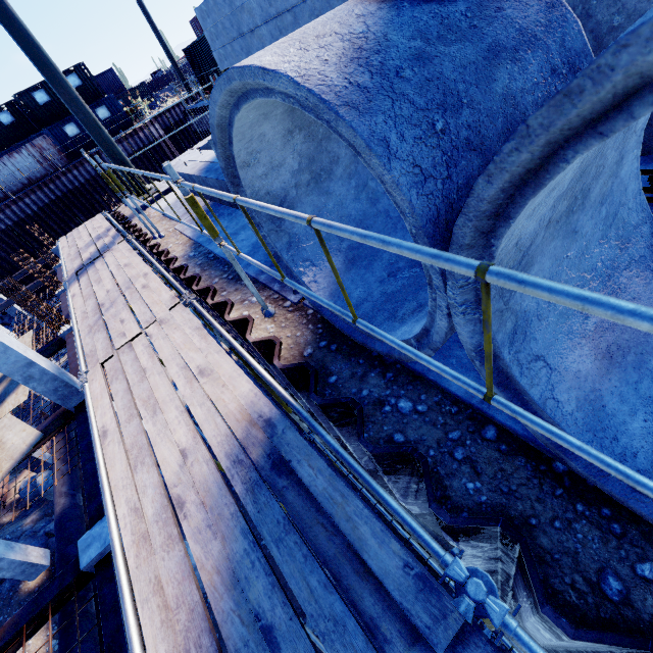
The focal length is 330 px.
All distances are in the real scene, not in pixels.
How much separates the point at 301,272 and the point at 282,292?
2.27 feet

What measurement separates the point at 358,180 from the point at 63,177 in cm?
3249

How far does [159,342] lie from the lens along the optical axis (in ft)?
12.1

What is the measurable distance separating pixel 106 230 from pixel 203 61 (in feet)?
53.6

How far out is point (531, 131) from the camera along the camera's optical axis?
657mm

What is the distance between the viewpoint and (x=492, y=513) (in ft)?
4.89

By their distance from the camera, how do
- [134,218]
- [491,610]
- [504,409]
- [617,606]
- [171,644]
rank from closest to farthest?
[504,409], [617,606], [491,610], [171,644], [134,218]

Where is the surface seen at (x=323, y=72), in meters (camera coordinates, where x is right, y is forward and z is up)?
(-0.01, 1.07, 0.83)

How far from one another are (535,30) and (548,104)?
1.05 meters

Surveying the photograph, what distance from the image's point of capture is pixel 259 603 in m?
1.64

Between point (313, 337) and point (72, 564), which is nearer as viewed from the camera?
point (313, 337)

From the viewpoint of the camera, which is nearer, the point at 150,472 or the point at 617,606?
the point at 617,606

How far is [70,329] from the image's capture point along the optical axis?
12.7 meters

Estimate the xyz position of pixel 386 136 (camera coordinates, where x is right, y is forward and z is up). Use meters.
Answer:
(0.19, 1.03, 0.60)

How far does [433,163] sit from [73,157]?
36292mm

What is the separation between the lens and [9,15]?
18.5ft

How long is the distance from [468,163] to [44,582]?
54.2 ft

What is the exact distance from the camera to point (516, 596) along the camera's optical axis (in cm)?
206

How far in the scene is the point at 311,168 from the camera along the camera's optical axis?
243 centimetres

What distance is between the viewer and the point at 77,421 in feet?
28.5

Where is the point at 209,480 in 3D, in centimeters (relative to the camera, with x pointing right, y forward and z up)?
(-80, 223, -105)

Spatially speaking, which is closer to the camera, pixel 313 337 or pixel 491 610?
pixel 491 610

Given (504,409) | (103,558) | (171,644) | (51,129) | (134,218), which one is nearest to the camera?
(504,409)
